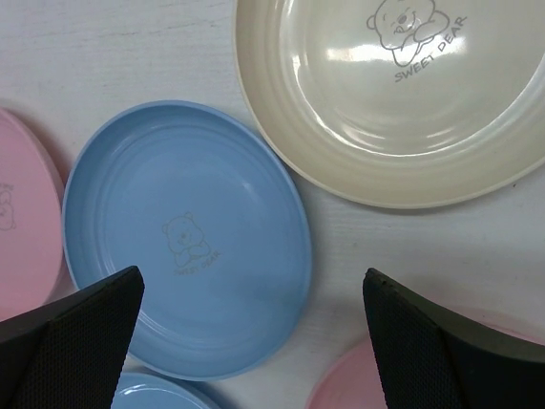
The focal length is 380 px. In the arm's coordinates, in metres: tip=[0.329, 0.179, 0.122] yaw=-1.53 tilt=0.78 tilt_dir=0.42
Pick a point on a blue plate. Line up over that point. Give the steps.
Blue plate: pixel (178, 195)
Going straight down, the gripper lands at: (306, 238)
Error right in the picture ~ -0.101 m
Error up in the picture ~ 0.022 m
Picture right, in the arm's axes = (cos(yaw), sin(yaw)) = (cos(-1.53), sin(-1.53)) = (0.041, -0.999)
Picture up, in the arm's axes = (-sin(yaw), cos(yaw)) = (0.999, 0.041)
Move = error right * picture right + error up * picture up = -0.101 * (0.041, -0.999) + 0.022 * (0.999, 0.041) = (0.018, 0.102) m
New position = tip + move = (0.329, 0.179) + (0.018, 0.102) = (0.347, 0.281) m
Distance to move = sqrt(0.018**2 + 0.102**2) = 0.104 m
Lined up already (within 0.02 m)? 0.104 >= 0.02, so no
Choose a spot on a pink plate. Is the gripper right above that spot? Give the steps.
Pink plate: pixel (11, 181)
Going straight down, the gripper lands at: (306, 238)
Error right in the picture ~ -0.271 m
Error up in the picture ~ 0.030 m
Picture right, in the arm's axes = (cos(yaw), sin(yaw)) = (cos(-1.53), sin(-1.53)) = (0.041, -0.999)
Picture up, in the arm's axes = (-sin(yaw), cos(yaw)) = (0.999, 0.041)
Move = error right * picture right + error up * picture up = -0.271 * (0.041, -0.999) + 0.030 * (0.999, 0.041) = (0.019, 0.272) m
New position = tip + move = (0.329, 0.179) + (0.019, 0.272) = (0.348, 0.451) m
Distance to move = sqrt(0.019**2 + 0.272**2) = 0.273 m
Lined up (within 0.02 m)? 0.273 >= 0.02, so no
